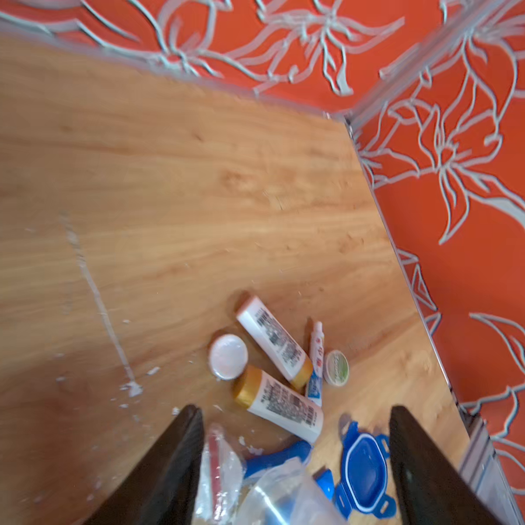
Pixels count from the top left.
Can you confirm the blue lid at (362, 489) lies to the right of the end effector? yes
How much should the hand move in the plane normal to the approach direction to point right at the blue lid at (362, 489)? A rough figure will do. 8 centimeters to the right, 35 centimeters down
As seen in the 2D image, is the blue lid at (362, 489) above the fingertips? no
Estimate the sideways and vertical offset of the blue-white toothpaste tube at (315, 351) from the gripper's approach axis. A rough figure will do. 2 centimeters to the right, 21 centimeters down
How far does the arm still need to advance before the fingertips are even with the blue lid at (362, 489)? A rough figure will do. about 15 centimeters
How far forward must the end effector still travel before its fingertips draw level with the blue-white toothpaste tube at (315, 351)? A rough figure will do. about 24 centimeters
